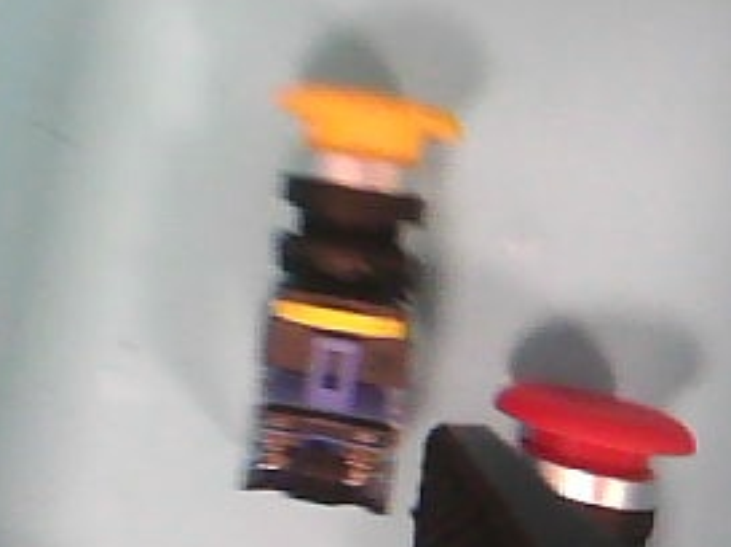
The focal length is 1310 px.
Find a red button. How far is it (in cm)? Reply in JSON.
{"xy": [614, 435], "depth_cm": 24.1}
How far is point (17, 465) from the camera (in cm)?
28.7
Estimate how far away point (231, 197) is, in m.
0.28
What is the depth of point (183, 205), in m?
0.28
